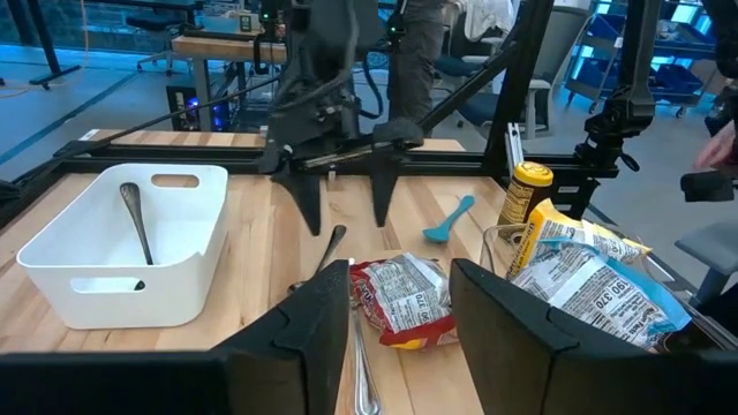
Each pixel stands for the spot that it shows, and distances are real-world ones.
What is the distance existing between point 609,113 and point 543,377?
2.567 ft

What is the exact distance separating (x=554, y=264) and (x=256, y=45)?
162.6 centimetres

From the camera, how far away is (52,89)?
11.104 feet

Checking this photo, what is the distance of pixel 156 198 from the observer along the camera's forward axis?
0.471 metres

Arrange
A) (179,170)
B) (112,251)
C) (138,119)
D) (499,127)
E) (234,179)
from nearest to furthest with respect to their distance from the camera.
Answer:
(112,251)
(179,170)
(234,179)
(499,127)
(138,119)

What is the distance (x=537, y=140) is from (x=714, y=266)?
2.187m

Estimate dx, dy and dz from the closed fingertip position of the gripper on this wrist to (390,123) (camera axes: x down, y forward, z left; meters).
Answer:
(-0.100, 0.239, -0.008)

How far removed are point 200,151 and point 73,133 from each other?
2.721m

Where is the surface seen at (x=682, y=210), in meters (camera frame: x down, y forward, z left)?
(-0.005, 2.524, -2.125)

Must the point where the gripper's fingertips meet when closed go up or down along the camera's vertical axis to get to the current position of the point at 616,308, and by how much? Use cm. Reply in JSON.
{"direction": "down", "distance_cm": 5.1}

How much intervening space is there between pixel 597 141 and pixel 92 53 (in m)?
4.891

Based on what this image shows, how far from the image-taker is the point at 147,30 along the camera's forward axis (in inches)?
149.35

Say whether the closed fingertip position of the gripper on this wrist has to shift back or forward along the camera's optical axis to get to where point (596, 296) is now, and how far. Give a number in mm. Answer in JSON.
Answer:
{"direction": "forward", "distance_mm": 169}

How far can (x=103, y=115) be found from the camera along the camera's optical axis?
2954mm

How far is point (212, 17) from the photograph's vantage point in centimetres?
189.5

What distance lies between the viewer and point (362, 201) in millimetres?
598

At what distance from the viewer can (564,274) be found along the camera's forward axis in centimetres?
30.1

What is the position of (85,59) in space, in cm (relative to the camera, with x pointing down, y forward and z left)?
(-157.2, 381.9, 295.4)

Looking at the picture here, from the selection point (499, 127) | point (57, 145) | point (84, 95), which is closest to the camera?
point (499, 127)

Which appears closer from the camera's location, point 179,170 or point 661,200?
point 179,170

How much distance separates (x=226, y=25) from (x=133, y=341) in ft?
6.304

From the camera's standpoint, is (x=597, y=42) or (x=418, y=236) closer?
(x=418, y=236)

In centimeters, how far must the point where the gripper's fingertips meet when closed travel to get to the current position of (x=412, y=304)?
23.5

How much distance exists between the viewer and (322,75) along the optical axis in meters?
0.353

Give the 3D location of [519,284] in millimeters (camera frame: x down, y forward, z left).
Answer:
(66, 335, -133)

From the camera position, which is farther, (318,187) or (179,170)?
(179,170)

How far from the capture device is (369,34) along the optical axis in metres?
0.331
